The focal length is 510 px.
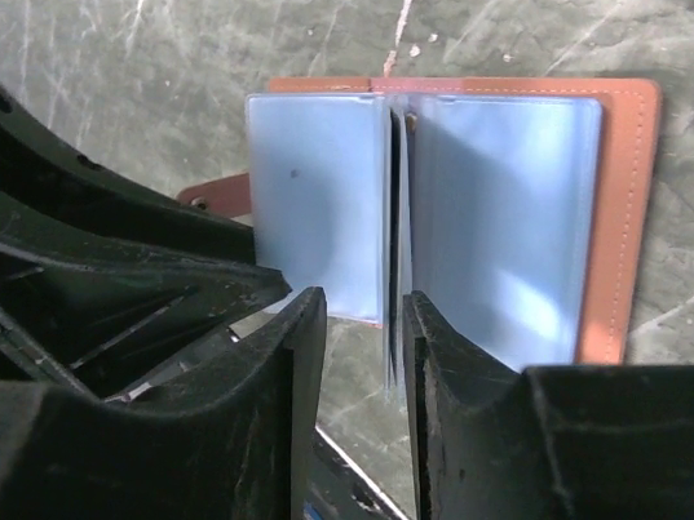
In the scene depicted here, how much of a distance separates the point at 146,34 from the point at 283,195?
15.6cm

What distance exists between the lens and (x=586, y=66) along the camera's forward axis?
0.14 meters

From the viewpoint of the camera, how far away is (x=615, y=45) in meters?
0.13

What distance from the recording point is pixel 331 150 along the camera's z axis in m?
0.20

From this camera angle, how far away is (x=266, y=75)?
0.23m

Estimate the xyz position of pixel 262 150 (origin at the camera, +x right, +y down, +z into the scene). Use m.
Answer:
(-0.036, -0.047, 0.220)

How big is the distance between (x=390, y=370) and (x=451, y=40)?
13.7cm

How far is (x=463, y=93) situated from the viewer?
16.5 cm

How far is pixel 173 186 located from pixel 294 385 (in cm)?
25.3

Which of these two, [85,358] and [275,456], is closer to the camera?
[275,456]

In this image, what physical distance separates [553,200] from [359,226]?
0.254 ft

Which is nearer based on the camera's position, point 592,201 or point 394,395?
point 592,201

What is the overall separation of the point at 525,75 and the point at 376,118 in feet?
0.18

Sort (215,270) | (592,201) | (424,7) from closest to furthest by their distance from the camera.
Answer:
(592,201), (424,7), (215,270)

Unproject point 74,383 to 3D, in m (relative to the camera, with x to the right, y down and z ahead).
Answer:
(-0.091, 0.042, 0.178)

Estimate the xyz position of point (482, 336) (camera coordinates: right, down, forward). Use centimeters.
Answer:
(4.7, 2.6, 17.2)

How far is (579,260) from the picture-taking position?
149 mm

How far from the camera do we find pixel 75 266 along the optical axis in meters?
0.16

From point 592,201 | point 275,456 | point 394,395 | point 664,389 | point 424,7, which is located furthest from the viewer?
point 394,395

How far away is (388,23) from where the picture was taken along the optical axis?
179 millimetres

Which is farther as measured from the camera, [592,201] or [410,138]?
[410,138]

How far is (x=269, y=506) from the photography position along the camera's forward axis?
0.08 m

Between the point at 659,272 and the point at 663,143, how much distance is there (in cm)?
3.7
